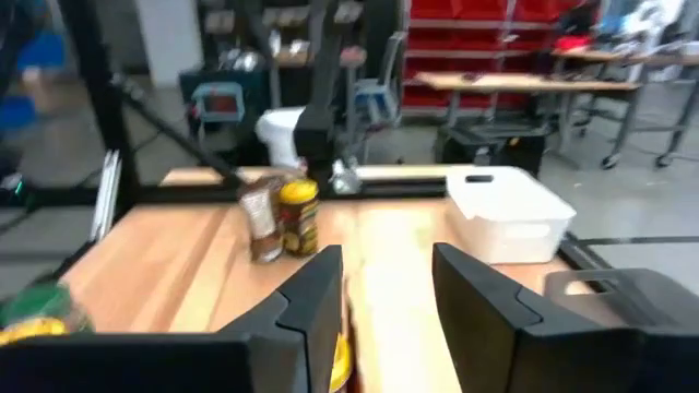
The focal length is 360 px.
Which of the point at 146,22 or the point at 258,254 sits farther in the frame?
the point at 146,22

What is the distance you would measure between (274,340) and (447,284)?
58 millimetres

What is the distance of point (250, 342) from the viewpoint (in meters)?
0.036

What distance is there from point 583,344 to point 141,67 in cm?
511.4

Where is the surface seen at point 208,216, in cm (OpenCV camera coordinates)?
(-26.0, 3.4, 64.2)

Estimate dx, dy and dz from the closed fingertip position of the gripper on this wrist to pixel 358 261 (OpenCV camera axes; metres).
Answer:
(0.001, 0.075, 0.414)

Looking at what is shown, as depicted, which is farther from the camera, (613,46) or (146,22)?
(146,22)

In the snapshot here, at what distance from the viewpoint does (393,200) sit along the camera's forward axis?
2.334 ft

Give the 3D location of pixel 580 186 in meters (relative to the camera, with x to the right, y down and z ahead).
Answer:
(1.957, -0.103, 2.992)

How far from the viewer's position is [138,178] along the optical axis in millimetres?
659

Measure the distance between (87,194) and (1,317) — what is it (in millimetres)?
466

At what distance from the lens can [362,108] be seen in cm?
298.4

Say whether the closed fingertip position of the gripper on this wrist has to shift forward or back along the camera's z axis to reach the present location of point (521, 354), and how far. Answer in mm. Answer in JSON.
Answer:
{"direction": "back", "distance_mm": 50}

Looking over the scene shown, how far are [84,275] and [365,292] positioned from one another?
1.273 ft

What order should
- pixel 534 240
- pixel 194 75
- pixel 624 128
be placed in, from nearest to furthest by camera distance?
pixel 534 240 → pixel 194 75 → pixel 624 128

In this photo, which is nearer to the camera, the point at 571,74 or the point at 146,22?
the point at 571,74

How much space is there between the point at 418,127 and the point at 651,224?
8.178ft

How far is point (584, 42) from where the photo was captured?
369.6cm

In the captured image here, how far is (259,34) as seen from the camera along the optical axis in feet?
1.267

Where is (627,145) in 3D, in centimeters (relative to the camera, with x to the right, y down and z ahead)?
(320.1, -60.7, 405.0)

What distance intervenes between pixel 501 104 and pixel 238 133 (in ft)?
11.411

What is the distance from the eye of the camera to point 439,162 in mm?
2614

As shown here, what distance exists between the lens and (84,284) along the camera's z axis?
1.532 feet

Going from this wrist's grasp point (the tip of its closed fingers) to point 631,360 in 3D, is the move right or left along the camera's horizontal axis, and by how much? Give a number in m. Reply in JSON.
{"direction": "right", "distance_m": 0.020}

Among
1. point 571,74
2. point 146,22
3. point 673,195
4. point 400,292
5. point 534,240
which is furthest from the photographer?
point 146,22

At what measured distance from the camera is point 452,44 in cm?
409.1

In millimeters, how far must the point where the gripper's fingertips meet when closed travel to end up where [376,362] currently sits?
298
